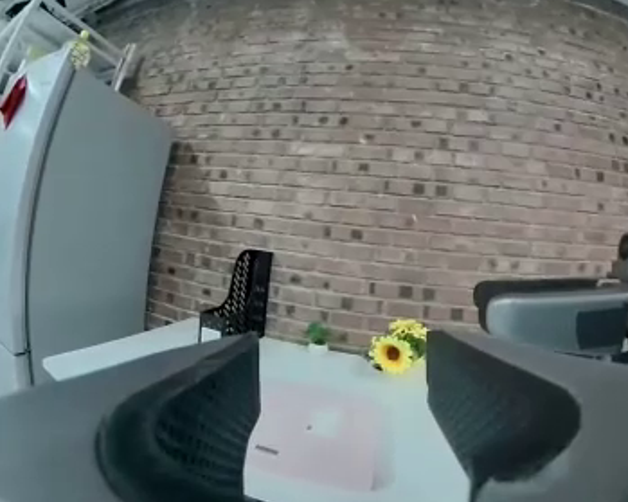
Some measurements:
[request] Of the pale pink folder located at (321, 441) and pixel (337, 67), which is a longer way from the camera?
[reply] pixel (337, 67)
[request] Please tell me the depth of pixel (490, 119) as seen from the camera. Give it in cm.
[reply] 78 cm
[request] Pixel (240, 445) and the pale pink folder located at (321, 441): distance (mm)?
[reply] 425 mm
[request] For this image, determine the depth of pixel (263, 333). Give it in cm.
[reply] 98 cm
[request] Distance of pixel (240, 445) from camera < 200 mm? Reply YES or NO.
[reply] YES
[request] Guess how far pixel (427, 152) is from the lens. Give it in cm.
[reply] 84 cm
